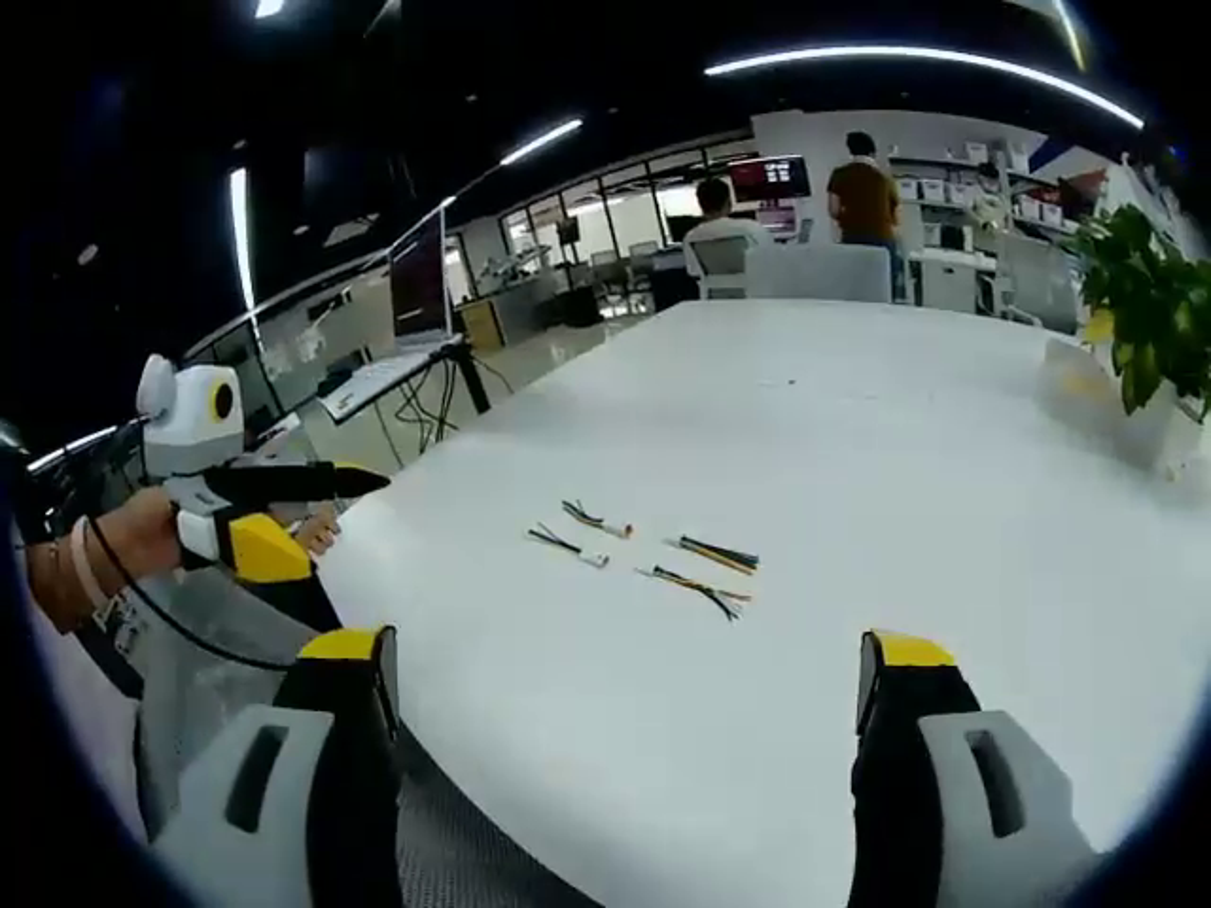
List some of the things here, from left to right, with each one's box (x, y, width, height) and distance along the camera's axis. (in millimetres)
computer monitor: [388, 208, 64, 131], 676 mm
computer monitor: [556, 218, 25, 28], 4298 mm
small wire cable: [674, 535, 85, 40], 286 mm
white office chair: [689, 236, 60, 63], 2032 mm
computer monitor: [728, 155, 84, 47], 3059 mm
white office chair: [746, 244, 147, 59], 1003 mm

